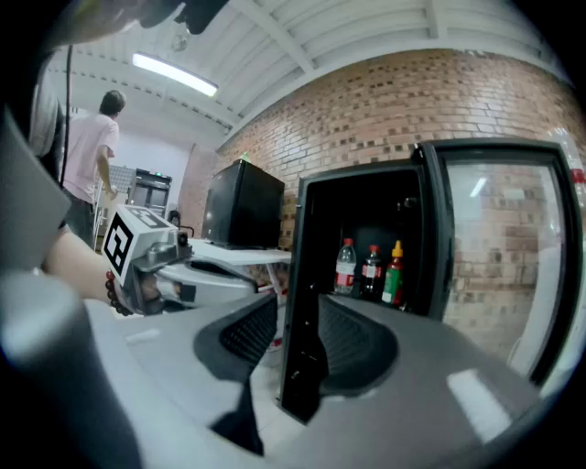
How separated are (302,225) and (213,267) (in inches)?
11.75

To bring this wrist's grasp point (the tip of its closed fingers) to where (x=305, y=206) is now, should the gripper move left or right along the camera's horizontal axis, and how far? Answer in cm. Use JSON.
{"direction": "right", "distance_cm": 4.4}

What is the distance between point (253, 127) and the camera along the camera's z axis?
1.583m

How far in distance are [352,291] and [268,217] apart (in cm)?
64.1

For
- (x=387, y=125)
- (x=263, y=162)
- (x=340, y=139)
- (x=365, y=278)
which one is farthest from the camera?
(x=263, y=162)

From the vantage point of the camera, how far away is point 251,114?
1.696 m

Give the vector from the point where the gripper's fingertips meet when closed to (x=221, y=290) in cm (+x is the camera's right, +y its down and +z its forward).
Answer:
(-6.3, 0.4, 1.2)

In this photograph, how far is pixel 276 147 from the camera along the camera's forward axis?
1177 mm

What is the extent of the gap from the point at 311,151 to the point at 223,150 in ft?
6.999

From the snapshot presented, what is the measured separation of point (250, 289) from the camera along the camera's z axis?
13.0cm

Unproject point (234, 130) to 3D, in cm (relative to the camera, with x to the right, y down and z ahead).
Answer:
(-103.7, -178.0, 200.8)

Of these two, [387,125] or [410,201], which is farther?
[387,125]

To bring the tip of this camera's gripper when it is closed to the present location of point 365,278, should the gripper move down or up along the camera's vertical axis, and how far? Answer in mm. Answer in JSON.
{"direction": "down", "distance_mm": 92}

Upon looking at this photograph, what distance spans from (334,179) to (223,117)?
2712mm

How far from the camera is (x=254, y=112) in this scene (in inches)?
64.76

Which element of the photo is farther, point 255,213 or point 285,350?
point 255,213

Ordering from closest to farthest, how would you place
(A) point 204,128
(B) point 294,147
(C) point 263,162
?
(B) point 294,147 → (C) point 263,162 → (A) point 204,128

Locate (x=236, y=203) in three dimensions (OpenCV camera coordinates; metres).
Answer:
(-0.292, -0.141, 0.670)

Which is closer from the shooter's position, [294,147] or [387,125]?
[387,125]

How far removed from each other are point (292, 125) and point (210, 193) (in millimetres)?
943

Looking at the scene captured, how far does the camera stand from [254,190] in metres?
0.755

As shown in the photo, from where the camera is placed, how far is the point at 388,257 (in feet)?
1.685

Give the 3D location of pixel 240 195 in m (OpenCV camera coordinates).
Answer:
(-0.279, -0.188, 0.684)

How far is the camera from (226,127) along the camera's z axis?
2.329 m

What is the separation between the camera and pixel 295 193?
96.5 cm

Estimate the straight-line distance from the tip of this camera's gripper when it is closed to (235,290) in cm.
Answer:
5.3

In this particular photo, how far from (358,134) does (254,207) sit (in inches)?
30.55
